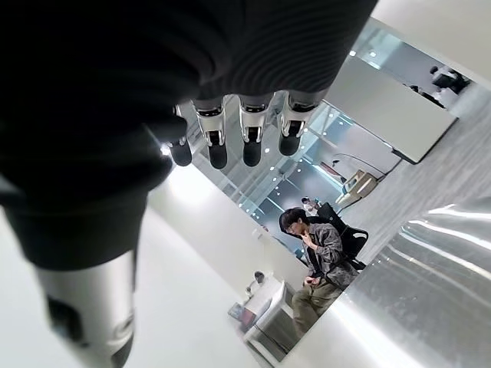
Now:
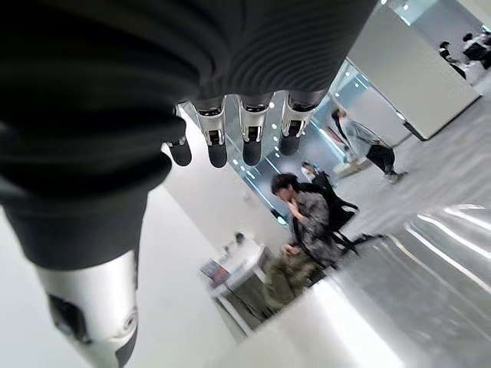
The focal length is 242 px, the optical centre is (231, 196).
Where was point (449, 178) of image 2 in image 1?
[446, 194]
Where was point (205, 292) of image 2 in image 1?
[236, 336]
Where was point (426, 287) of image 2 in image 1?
[418, 261]
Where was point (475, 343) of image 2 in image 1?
[445, 278]
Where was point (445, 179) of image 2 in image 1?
[442, 196]
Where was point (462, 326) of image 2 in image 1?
[438, 273]
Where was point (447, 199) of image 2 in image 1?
hidden
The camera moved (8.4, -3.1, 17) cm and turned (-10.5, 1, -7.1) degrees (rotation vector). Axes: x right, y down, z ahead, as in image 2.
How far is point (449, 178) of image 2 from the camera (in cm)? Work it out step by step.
Same point in image 1: (446, 194)
Lens distortion: small
Without the rotation = (446, 194) rotated by (10.5, -1, 7.1) degrees = (442, 176)
Shift in x = 442 - 449 = -7 px, too small to triangulate
Depth by eye: about 203.0 cm
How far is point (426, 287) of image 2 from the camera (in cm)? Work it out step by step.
Same point in image 1: (418, 261)
Lens distortion: small
Without the rotation = (418, 261) rotated by (10.5, -1, 7.1) degrees = (398, 236)
Shift in y = 236 - 287 = -51 px
Pixels from centre = 236 - 196 = 40 px
Depth = (focal length * move down - pixels from centre * move ahead) / shift = (242 * (-3.1) - 40 * 17) / (-51) = (-750.2 - 680) / (-51) = -1430.2 / (-51) = 28.0 cm
